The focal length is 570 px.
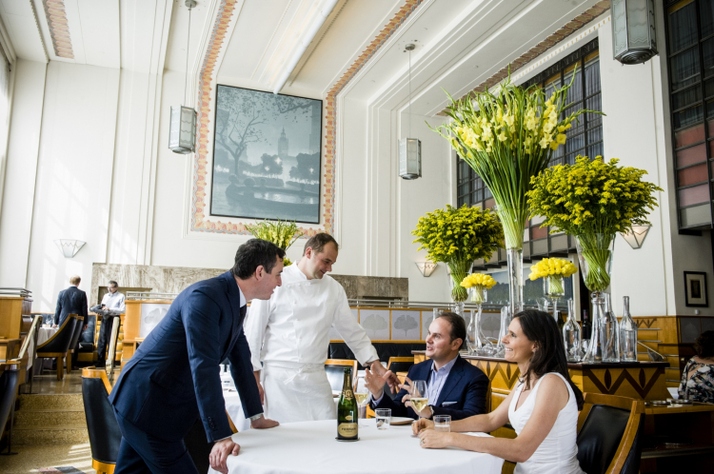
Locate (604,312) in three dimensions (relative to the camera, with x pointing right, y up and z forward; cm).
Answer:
(127, -39, 294)

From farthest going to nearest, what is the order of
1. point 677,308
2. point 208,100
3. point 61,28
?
1. point 208,100
2. point 61,28
3. point 677,308

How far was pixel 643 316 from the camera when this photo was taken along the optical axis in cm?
813

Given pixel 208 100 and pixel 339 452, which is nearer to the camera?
pixel 339 452

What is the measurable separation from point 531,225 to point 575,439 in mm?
8833

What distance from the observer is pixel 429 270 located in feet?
38.6

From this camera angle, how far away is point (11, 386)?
327cm

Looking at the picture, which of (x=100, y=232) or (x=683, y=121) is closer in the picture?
(x=683, y=121)

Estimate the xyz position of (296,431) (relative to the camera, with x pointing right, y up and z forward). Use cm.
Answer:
(-20, -66, 192)

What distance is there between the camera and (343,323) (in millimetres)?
3035

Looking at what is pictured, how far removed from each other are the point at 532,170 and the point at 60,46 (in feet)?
30.4

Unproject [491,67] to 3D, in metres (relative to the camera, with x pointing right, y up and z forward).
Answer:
(2.42, 3.05, 10.23)

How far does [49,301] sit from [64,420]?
4557mm

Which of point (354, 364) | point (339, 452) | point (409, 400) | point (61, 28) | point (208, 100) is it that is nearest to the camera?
point (339, 452)

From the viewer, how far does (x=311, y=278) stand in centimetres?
294

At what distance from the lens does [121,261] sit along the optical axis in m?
9.98

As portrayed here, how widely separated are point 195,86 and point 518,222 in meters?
8.89

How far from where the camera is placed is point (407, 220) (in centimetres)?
1195

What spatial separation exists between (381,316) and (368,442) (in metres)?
5.94

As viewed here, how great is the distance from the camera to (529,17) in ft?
28.1

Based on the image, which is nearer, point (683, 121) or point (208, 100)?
point (683, 121)

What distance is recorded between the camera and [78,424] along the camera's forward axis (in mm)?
5645

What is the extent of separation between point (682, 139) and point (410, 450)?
7912 millimetres
